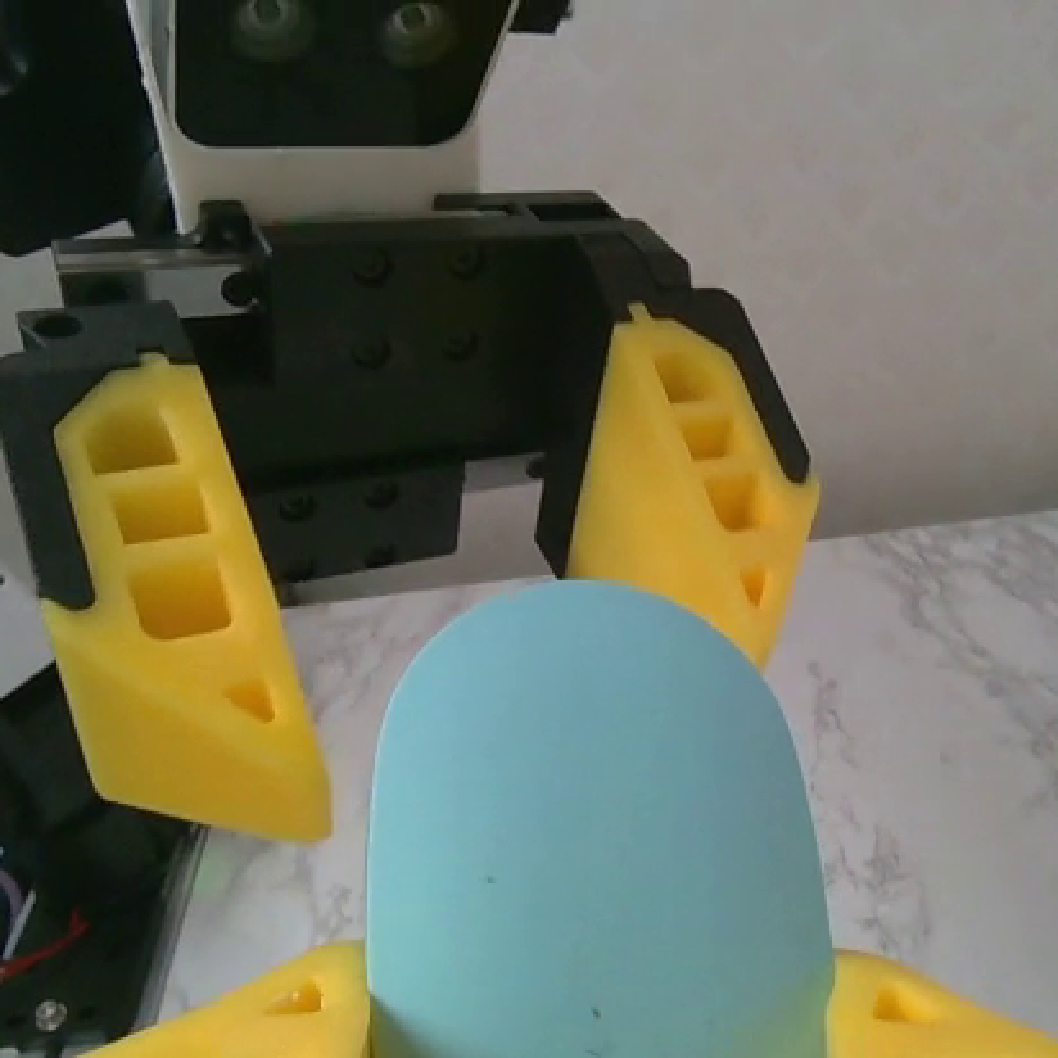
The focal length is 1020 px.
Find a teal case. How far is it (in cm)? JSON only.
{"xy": [599, 936], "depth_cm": 8.3}
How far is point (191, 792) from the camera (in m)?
0.120
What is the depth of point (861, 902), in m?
0.500
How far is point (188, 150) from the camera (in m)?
0.153
